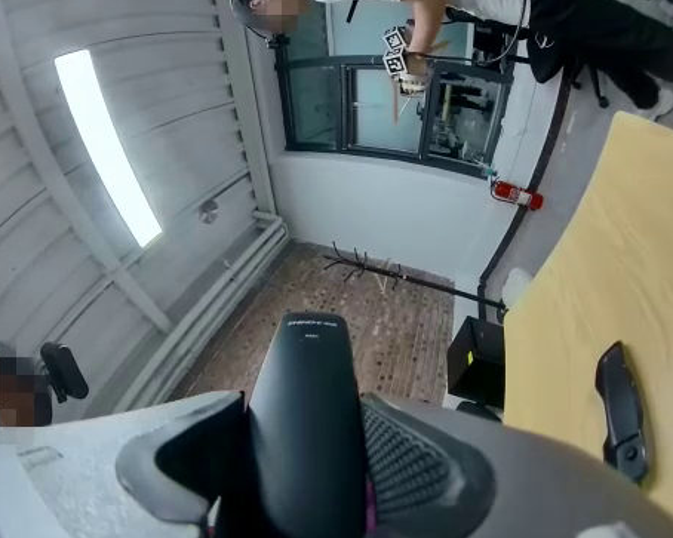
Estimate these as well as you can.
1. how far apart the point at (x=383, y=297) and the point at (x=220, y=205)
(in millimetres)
1884 millimetres.
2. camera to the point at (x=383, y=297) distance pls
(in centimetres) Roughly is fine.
226 centimetres.
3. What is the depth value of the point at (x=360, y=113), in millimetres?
1916 millimetres.
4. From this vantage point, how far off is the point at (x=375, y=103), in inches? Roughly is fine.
71 inches.
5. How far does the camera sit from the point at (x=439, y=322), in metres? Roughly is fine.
2.07 metres.
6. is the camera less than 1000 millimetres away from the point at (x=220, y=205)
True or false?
False.
